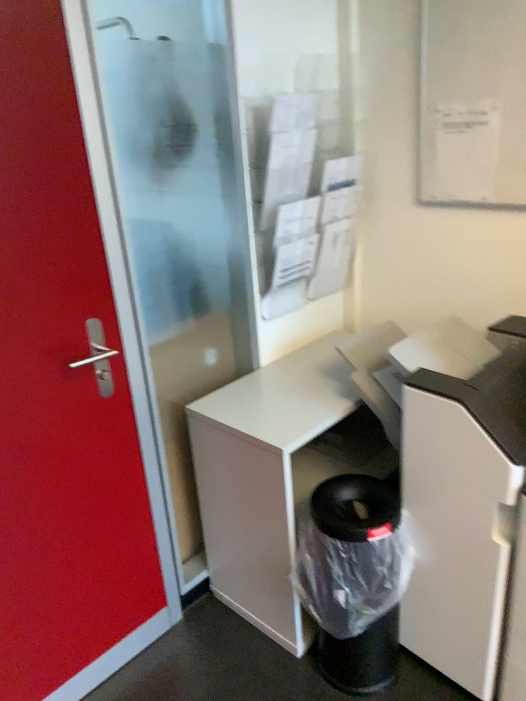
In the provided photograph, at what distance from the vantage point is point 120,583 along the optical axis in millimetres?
1779

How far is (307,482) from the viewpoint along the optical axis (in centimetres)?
198

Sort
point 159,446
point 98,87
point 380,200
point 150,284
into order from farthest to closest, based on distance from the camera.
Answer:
point 380,200, point 150,284, point 159,446, point 98,87

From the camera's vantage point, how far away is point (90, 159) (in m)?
1.42

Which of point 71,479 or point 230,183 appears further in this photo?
point 230,183

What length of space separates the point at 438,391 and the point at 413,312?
792mm

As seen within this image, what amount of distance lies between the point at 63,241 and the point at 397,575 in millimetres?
1223

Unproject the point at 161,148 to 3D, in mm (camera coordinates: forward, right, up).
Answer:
(1759, -303, 591)

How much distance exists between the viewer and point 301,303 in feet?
6.93

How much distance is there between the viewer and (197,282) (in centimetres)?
277

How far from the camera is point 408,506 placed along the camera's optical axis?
1591 mm

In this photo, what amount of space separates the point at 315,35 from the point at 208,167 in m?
0.56

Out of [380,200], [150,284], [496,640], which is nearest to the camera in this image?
[496,640]

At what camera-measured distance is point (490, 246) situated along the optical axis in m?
1.89

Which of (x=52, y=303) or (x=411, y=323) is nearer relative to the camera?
(x=52, y=303)

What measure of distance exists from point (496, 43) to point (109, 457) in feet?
5.34

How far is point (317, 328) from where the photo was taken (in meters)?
2.24

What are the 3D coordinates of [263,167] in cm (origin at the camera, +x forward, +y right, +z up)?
(180, 0, 55)

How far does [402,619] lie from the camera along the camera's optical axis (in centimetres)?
176

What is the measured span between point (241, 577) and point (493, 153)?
1.58m

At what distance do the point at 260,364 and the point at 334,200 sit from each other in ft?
2.09

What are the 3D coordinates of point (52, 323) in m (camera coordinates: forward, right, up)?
(1.44, -0.52, 0.05)

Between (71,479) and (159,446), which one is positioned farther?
(159,446)
